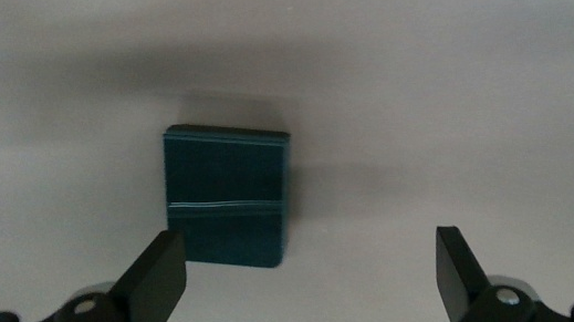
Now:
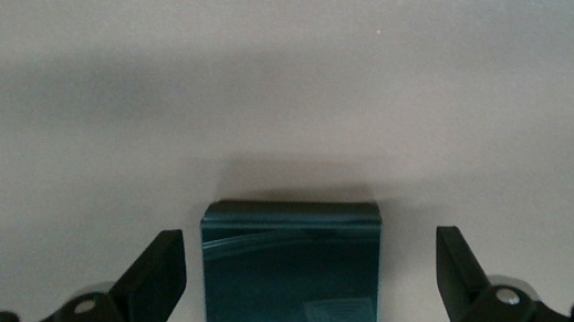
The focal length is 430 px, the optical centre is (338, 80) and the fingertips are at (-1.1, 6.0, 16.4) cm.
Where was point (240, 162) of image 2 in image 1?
[194, 96]
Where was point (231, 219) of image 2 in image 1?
[185, 134]
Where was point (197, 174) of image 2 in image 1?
[164, 104]
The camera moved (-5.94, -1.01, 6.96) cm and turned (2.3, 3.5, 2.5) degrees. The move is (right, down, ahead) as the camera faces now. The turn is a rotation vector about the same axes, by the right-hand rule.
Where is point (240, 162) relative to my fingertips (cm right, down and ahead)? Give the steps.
Same point in image 1: (194, 96)
Lens distortion: small
Without the rotation = (194, 96) rotated by (-2.3, -3.5, -2.5) degrees = (165, 121)
Shift in x = 165 − 240 = -75 px
Pixels from centre = 165 − 338 = -173 px
Depth = (focal length × move right − pixels from centre × move ahead) ÷ shift = (430 × (-5.94) − (-173) × 6.96) ÷ (-75) = (-2554.2 − (-1204.08)) ÷ (-75) = -1350.12 ÷ (-75) = 18.0 cm
Right of the camera = (x − centre x) × depth ÷ focal length = (240 − 338) × 18.0 ÷ 430 = -4.1 cm
Down from the camera = (y − centre y) × depth ÷ focal length = (162 − 80) × 18.0 ÷ 430 = 3.4 cm
From the fingertips = (right, down, depth) − fingertips = (-4.1, 3.4, 18.0) − (-1.1, 6.0, 16.4) = (-3.0, -2.6, 1.6) cm
Would closing now pinch that exact spot? no
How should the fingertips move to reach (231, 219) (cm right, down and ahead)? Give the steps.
Same point in image 1: (185, 134)
Lens distortion: small
Without the rotation = (185, 134) rotated by (-2.3, -3.5, -2.5) degrees = (157, 161)
Shift in x = 157 − 231 = -74 px
Pixels from centre = 157 − 338 = -181 px
Depth = (focal length × move right − pixels from centre × move ahead) ÷ shift = (430 × (-5.94) − (-181) × 6.96) ÷ (-74) = (-2554.2 − (-1259.76)) ÷ (-74) = -1294.44 ÷ (-74) = 17.5 cm
Right of the camera = (x − centre x) × depth ÷ focal length = (231 − 338) × 17.5 ÷ 430 = -4.4 cm
Down from the camera = (y − centre y) × depth ÷ focal length = (219 − 80) × 17.5 ÷ 430 = 5.7 cm
From the fingertips = (right, down, depth) − fingertips = (-4.4, 5.7, 17.5) − (-1.1, 6.0, 16.4) = (-3.3, -0.3, 1.1) cm
Would closing now pinch that exact spot? maybe
